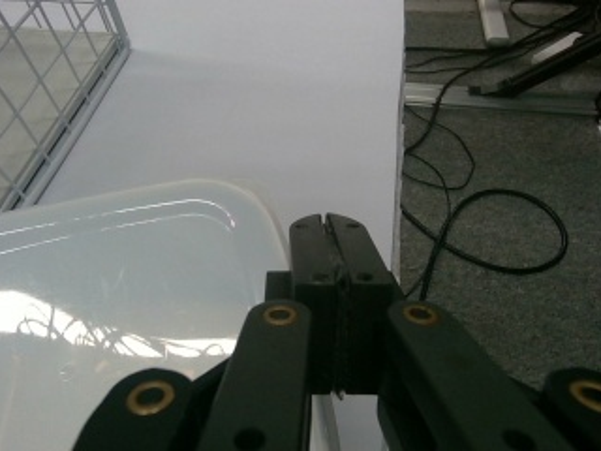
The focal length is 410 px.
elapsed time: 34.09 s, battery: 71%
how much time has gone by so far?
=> 34.09 seconds have gone by.
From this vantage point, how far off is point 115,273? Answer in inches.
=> 7.0
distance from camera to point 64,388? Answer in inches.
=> 6.1
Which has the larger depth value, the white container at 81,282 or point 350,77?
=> point 350,77
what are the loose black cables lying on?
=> the grey carpet
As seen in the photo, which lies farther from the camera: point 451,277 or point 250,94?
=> point 451,277
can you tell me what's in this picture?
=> a black robot gripper hangs over a white tabletop with a translucent plastic container and part of a wire basket, and there are black cables on the grey carpet to the right.
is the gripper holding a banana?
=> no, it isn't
